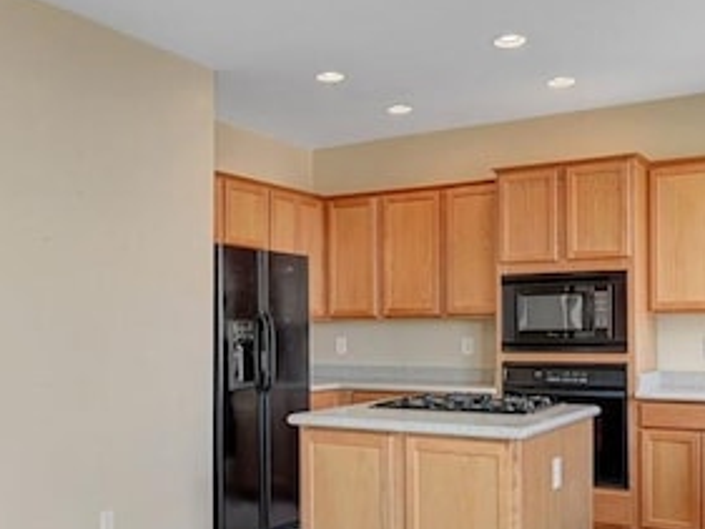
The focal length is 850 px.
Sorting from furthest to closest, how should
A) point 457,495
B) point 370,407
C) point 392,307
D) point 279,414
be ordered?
1. point 392,307
2. point 279,414
3. point 370,407
4. point 457,495

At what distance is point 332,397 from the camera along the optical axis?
5945 millimetres

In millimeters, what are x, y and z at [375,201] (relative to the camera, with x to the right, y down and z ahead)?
(158, -449, 6256)

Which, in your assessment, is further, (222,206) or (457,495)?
(222,206)

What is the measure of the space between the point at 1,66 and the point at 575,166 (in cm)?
331

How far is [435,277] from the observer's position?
601 cm

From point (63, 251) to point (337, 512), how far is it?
168 cm

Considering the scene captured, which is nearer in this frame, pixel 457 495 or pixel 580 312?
pixel 457 495

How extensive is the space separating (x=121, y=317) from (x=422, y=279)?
256cm

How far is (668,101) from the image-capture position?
5562 mm

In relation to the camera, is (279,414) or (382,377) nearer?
(279,414)

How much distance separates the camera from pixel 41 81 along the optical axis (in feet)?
12.3

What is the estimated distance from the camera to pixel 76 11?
3.90m

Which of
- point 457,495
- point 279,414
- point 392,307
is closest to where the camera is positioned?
point 457,495

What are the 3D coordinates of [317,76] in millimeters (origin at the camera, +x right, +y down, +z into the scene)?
(-210, -1082, 4996)

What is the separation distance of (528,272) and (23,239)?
10.2 feet

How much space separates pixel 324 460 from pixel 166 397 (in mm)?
1135

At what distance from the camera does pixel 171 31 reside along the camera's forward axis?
4.19 meters

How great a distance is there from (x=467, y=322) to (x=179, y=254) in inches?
99.8

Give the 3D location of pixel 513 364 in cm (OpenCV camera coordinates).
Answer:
(101, 64, 540)

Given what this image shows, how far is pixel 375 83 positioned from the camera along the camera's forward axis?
17.0 ft

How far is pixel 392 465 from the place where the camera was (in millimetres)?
3406

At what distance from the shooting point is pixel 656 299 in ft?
17.3
